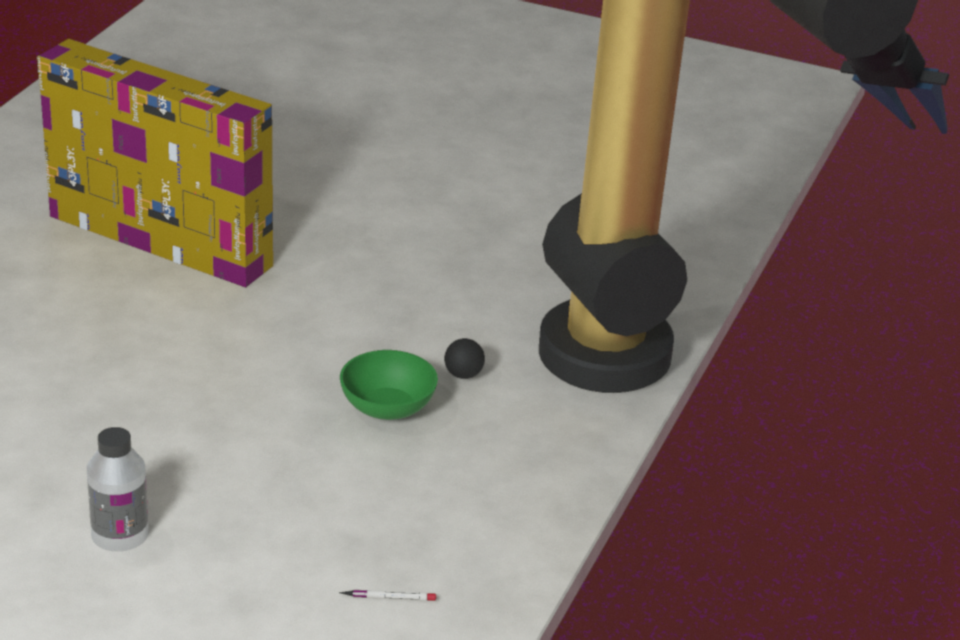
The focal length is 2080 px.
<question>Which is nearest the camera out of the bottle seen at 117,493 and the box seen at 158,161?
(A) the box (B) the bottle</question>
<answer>(B)</answer>
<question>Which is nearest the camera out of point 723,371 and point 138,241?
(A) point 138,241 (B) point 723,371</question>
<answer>(A)</answer>
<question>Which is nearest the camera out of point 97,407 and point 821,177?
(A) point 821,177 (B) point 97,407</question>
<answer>(B)</answer>
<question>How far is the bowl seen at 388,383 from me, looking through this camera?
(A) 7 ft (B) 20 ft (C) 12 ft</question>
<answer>(A)</answer>
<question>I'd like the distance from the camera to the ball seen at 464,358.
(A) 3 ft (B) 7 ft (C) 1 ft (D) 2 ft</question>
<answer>(B)</answer>
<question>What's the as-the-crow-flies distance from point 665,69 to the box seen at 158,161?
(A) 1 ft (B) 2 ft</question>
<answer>(B)</answer>
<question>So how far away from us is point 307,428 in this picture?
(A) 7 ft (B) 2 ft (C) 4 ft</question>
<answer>(A)</answer>
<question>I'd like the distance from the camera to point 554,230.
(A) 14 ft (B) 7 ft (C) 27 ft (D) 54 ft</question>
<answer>(B)</answer>
